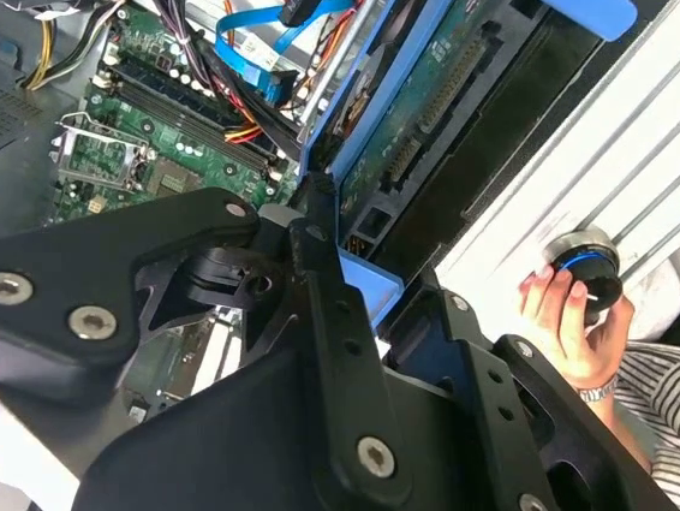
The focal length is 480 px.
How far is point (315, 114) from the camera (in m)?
0.250
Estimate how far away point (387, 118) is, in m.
0.132
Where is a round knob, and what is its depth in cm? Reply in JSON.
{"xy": [588, 274], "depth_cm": 42.3}
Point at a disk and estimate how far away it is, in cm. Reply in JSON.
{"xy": [427, 97], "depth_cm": 11.4}
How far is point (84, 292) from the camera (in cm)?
6.9
